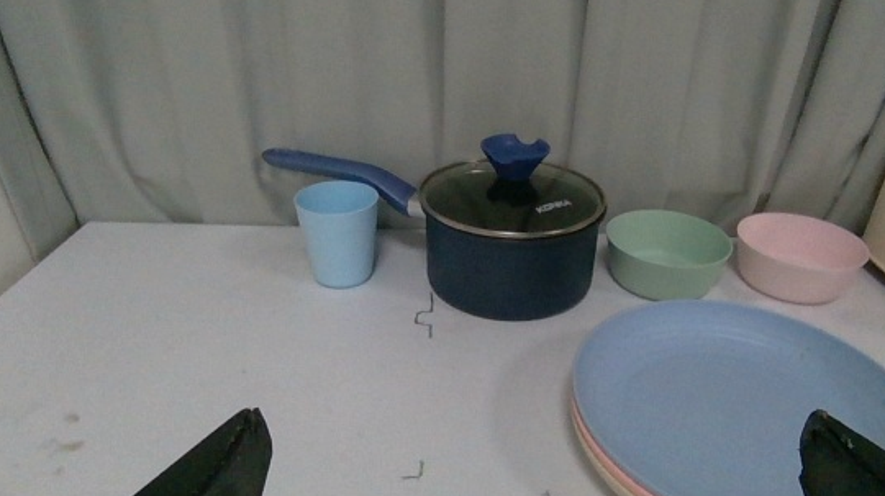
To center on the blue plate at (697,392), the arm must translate right.
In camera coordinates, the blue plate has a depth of 485 millimeters.
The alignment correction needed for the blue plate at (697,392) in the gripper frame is 166 millimeters to the right and 246 millimeters down.
